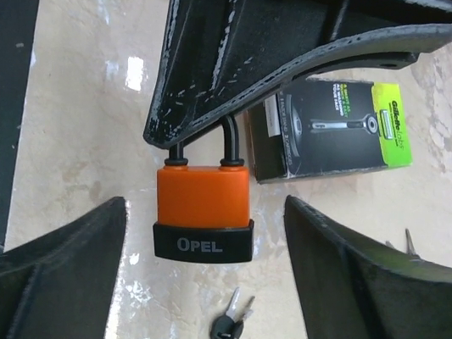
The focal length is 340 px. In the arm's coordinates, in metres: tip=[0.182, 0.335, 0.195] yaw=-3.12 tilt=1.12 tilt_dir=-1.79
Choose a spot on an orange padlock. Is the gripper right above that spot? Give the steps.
Orange padlock: at (203, 225)
Spot straight below the gripper: (204, 203)
Error right in the picture ≈ -0.002 m
Error up in the picture ≈ -0.010 m
Picture right, in the arm's axes = (cos(yaw), sin(yaw)) = (cos(-3.12), sin(-3.12)) = (-1.000, -0.022)
Picture up, in the arm's axes = (-sin(yaw), cos(yaw)) = (0.022, -1.000)
Move = error right × picture right + error up × picture up = -0.002 × (-1.000, -0.022) + (-0.010) × (0.022, -1.000) = (0.002, 0.010) m
Target = tip + move = (0.182, 0.335) + (0.002, 0.010) = (0.184, 0.345) m
Length of the move = √(0.002² + 0.010²) = 0.010 m
Lined up (within 0.02 m)? 0.010 < 0.02, so yes
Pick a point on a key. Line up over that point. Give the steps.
Key: at (224, 324)
Spot straight below the gripper: (204, 203)
Error right in the picture ≈ 0.105 m
Error up in the picture ≈ -0.106 m
Picture right, in the arm's axes = (cos(yaw), sin(yaw)) = (cos(-3.12), sin(-3.12)) = (-1.000, -0.022)
Picture up, in the arm's axes = (-sin(yaw), cos(yaw)) = (0.022, -1.000)
Move = error right × picture right + error up × picture up = 0.105 × (-1.000, -0.022) + (-0.106) × (0.022, -1.000) = (-0.107, 0.104) m
Target = tip + move = (0.182, 0.335) + (-0.107, 0.104) = (0.075, 0.439) m
Length of the move = √((-0.107)² + 0.104²) = 0.149 m
Lined up to begin with (within 0.02 m)? 0.149 ≥ 0.02, so no
